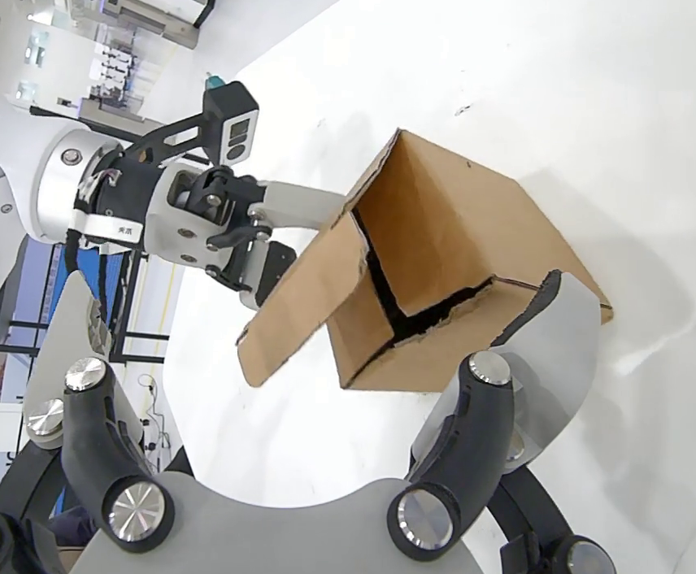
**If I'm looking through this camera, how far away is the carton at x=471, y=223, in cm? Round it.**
Roughly 14 cm.

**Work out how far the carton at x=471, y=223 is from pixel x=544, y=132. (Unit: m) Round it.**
Close to 0.10 m.

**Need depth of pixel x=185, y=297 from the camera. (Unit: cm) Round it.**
Around 68 cm.

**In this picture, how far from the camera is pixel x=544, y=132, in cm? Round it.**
20 cm from the camera.

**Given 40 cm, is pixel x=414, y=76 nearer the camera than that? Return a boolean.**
True

